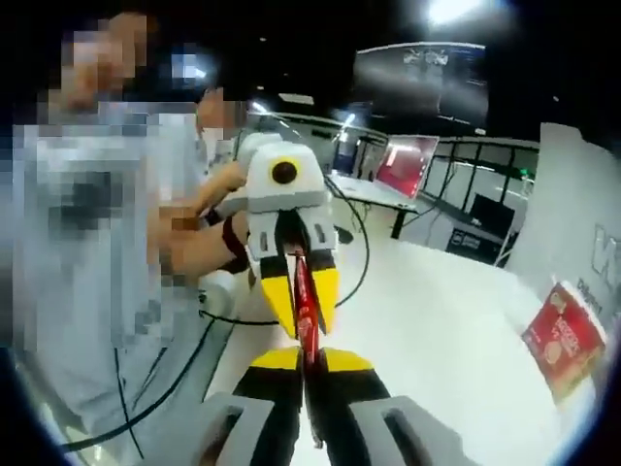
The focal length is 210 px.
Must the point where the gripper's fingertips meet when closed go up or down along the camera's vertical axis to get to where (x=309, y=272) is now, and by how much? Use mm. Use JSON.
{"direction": "up", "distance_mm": 39}

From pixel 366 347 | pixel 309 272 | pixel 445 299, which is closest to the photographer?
pixel 309 272

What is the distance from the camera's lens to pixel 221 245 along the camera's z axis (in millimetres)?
300

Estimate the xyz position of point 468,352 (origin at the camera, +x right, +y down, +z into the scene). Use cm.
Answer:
(26.5, 17.2, 24.1)

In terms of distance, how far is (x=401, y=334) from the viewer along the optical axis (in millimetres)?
277

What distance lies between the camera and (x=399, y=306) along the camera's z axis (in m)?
0.339

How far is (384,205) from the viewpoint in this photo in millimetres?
570

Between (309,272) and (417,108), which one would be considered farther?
(417,108)

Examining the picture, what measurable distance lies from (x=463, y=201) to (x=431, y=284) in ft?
14.033

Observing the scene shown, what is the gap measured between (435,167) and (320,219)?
5.634 m

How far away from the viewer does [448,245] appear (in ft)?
6.034

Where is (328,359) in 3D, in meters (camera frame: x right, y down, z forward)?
(0.008, 0.054, 0.093)

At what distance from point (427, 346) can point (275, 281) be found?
26.2cm

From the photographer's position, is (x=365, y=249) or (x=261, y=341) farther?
(x=365, y=249)

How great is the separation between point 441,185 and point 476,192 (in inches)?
46.36

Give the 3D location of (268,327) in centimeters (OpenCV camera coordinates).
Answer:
(-5.7, 9.9, 25.2)

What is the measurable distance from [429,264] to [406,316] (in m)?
0.292

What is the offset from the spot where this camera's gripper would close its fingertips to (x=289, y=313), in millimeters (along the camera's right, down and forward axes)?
(-26, -14, 7)

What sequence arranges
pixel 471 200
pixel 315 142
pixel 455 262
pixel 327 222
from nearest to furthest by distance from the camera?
pixel 327 222 < pixel 455 262 < pixel 471 200 < pixel 315 142

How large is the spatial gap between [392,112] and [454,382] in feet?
2.594

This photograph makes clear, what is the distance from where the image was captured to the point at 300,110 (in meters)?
3.890

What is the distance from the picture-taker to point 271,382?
71mm

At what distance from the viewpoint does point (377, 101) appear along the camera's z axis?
60.2cm

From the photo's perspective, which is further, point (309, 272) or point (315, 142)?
point (315, 142)

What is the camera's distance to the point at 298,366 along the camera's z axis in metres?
0.089

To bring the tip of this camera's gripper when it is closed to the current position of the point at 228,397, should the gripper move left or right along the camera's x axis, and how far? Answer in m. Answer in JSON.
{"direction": "left", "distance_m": 0.039}

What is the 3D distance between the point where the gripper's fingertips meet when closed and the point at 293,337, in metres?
0.024
